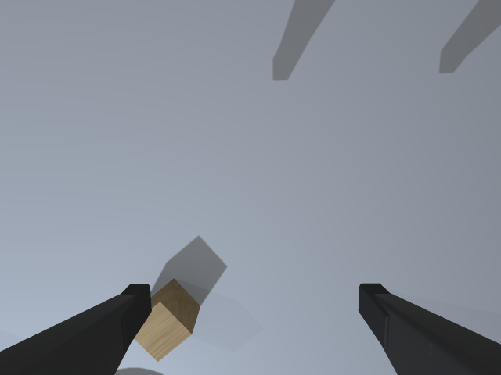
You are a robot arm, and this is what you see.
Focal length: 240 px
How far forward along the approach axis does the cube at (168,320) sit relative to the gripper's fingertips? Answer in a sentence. Looking down the gripper's axis, the fingertips are behind the cube at (168,320) by 5.3 centimeters.
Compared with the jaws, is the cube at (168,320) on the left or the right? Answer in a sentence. Relative to the gripper, the cube at (168,320) is on the left.
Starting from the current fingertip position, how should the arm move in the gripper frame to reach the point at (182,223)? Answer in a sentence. Expressed in the hand's own frame, the displacement to the point at (182,223) is 5.2 centimeters to the left, 0.7 centimeters up and 8.3 centimeters forward.
